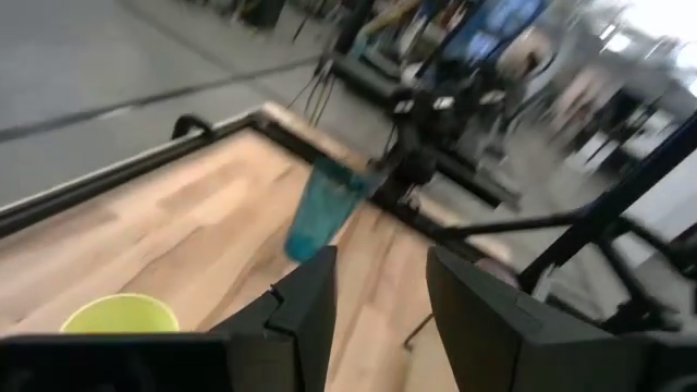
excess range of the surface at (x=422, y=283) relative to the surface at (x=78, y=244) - 188 mm
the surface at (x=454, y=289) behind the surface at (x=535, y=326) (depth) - 24 mm
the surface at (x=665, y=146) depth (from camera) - 616 mm
